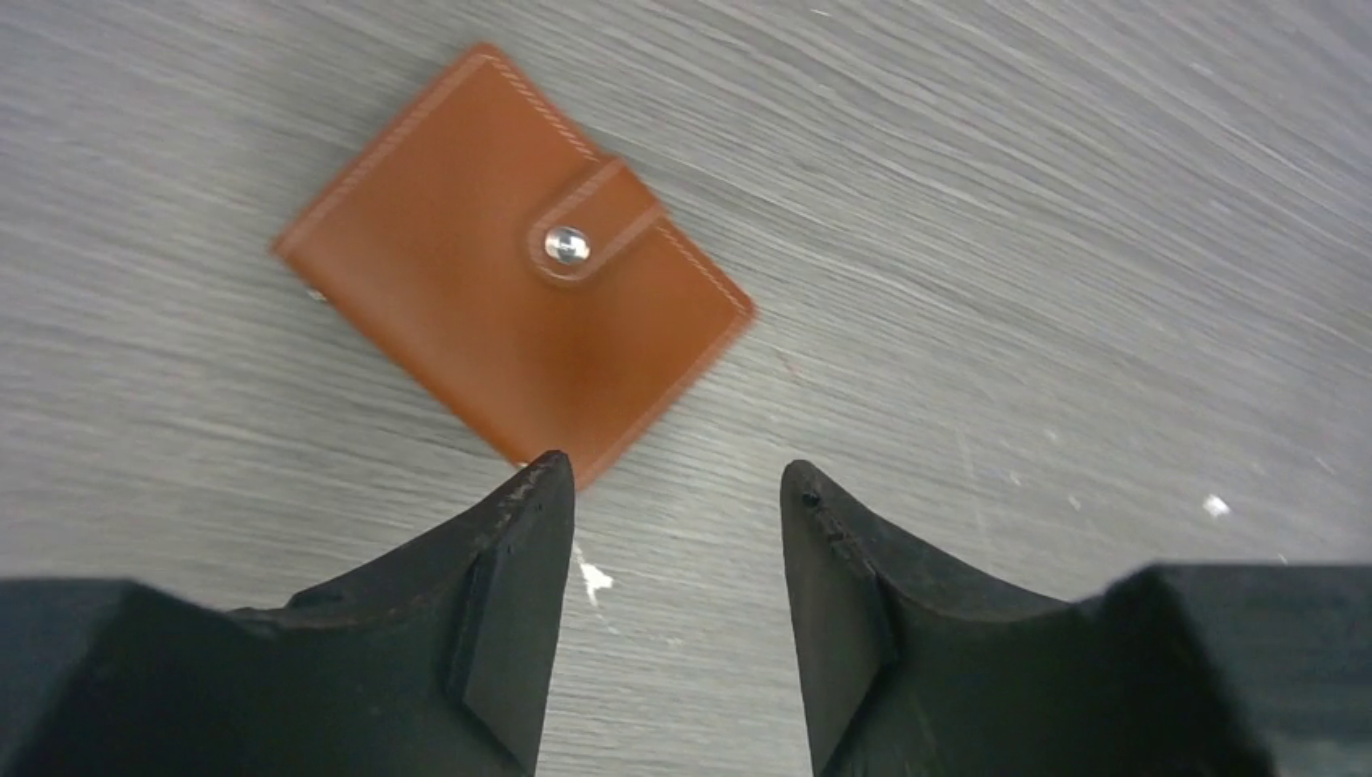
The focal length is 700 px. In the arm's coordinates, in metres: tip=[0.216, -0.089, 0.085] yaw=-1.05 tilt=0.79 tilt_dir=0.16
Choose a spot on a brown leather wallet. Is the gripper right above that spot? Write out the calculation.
Brown leather wallet: pixel (487, 243)
Spot straight below the gripper: (612, 429)
Error right in the image ~ -0.032 m
Error up in the image ~ 0.052 m
Image right, in the arm's axes = (cos(yaw), sin(yaw)) = (cos(-1.05), sin(-1.05)) = (0.498, -0.867)
Image up, in the arm's axes = (-sin(yaw), cos(yaw)) = (0.867, 0.498)
Move = error right * image right + error up * image up = -0.032 * (0.498, -0.867) + 0.052 * (0.867, 0.498) = (0.029, 0.054) m
Target = tip + move = (0.216, -0.089) + (0.029, 0.054) = (0.245, -0.035) m
Length of the move = sqrt(0.029**2 + 0.054**2) = 0.061 m
Lined up (within 0.02 m)? 0.061 >= 0.02, so no
